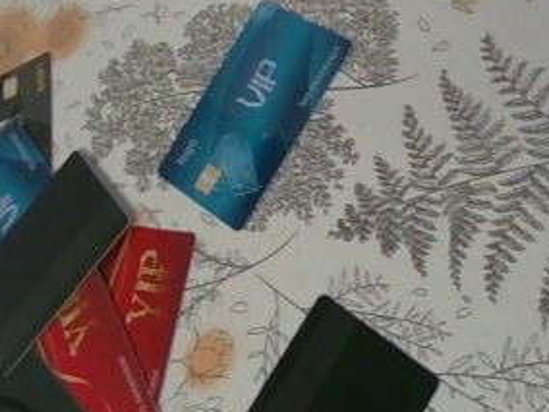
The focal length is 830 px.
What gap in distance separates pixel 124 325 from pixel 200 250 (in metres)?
0.04

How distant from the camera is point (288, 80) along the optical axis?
0.33 m

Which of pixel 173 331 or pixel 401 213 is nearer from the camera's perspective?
pixel 401 213

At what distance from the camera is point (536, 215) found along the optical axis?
262 millimetres

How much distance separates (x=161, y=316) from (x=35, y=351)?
0.06m

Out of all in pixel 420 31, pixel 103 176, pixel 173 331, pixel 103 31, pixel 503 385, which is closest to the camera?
pixel 503 385

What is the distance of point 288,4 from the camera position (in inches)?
13.33

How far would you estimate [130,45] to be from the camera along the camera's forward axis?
0.38m

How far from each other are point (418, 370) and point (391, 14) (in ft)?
0.43

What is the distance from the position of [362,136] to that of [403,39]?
0.04m

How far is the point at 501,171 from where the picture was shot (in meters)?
0.27

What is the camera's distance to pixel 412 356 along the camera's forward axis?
0.895 ft

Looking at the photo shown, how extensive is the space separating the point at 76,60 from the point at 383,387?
220 mm

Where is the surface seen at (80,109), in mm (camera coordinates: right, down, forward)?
(-89, -45, 387)

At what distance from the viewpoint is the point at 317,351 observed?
0.29m

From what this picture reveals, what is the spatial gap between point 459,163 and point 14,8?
267 millimetres

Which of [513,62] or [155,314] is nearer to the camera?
[513,62]

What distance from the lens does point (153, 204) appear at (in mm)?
348

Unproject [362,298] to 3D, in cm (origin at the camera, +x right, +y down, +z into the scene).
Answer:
(3.0, 3.1, 28.8)

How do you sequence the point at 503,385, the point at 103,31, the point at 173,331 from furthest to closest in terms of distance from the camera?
the point at 103,31
the point at 173,331
the point at 503,385

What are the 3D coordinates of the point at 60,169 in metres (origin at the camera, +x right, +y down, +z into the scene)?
(-0.095, -0.017, 0.378)

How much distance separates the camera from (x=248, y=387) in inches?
11.91

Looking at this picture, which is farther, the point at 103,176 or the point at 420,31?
the point at 103,176
